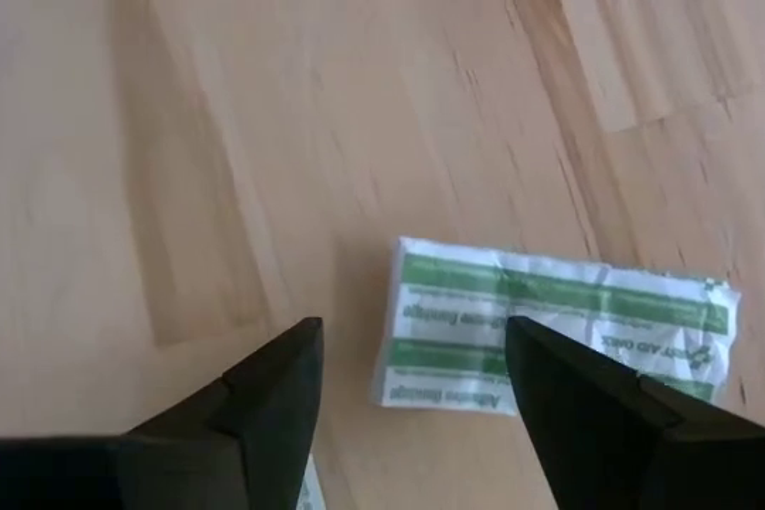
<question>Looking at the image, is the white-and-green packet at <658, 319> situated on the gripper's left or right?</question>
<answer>It's right for the white-and-green packet at <658, 319>.</answer>
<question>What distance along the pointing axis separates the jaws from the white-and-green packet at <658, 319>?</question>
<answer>Looks like 0.4 in.</answer>
